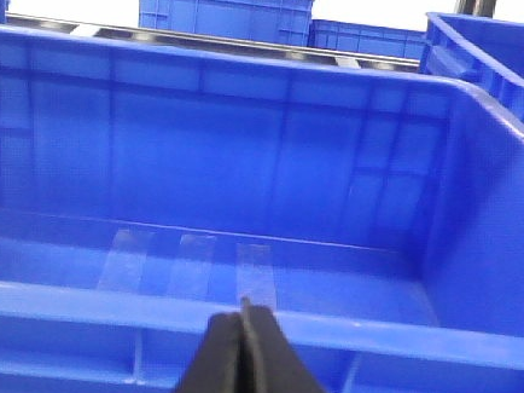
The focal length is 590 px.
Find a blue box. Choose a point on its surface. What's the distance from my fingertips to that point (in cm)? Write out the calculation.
Where the fingertips would meet: at (245, 355), depth ≈ 11.7 cm
Blue box: at (179, 6), depth ≈ 145.9 cm
Forward = object depth − fingertip depth = 145.9 − 11.7 = 134.2 cm
Right of the fingertips ≈ -12.8 cm
Down from the fingertips ≈ -48.4 cm
Straight-line distance = √(forward² + right² + down²) = √(134.2² + (-12.8)² + (-48.4)²) = 143.2 cm
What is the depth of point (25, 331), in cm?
19.2
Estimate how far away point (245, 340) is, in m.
0.099
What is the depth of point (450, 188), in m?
0.459
